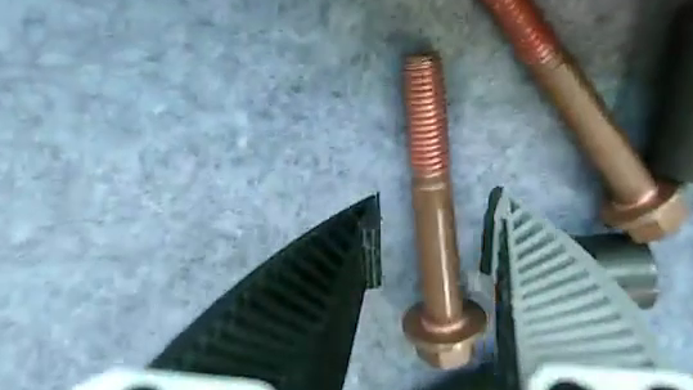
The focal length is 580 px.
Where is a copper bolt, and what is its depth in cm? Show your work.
Location: (424, 113)
Edges: (444, 90), (444, 368)
Size in pixels = 368 − 90 = 278 px
Real size ≈ 6.2 cm
Distance from the camera = focal length × real size / size in pixels = 580 × 6.2 / 278 = 12.9 cm
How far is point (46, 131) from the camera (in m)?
0.12
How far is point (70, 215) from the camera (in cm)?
13.3
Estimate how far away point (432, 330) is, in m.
0.13
